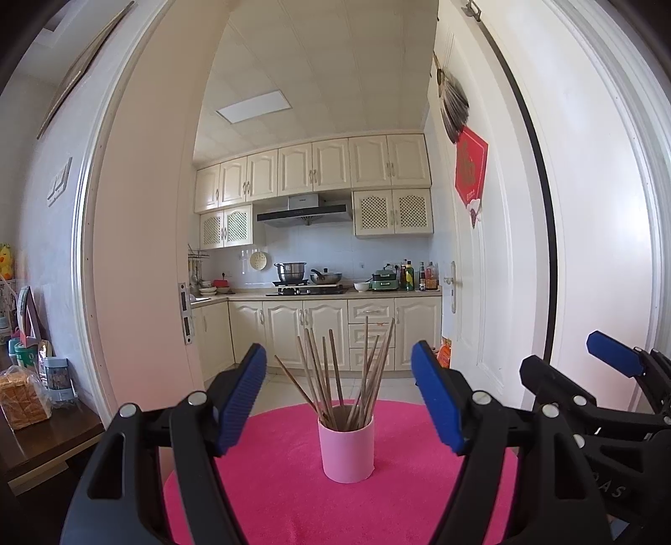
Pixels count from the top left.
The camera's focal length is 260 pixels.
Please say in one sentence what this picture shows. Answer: Black gripper arms with blue pads frame a pink holder of thin brown sticks on a bright pink surface, with a kitchen of cream cabinets seen through a doorway behind.
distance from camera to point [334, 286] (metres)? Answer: 2.50
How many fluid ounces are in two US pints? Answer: Two US pints contain 32 US fluid ounces.
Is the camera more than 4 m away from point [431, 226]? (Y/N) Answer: N
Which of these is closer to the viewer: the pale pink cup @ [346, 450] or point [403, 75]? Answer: pale pink cup @ [346, 450]
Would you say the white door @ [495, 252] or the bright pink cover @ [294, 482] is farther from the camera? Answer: white door
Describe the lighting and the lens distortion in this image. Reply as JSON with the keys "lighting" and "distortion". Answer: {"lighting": "bright indoor", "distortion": "strong wide-angle curvature"}
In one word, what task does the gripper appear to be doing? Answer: Grasping
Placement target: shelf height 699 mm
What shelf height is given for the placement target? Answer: 699 mm
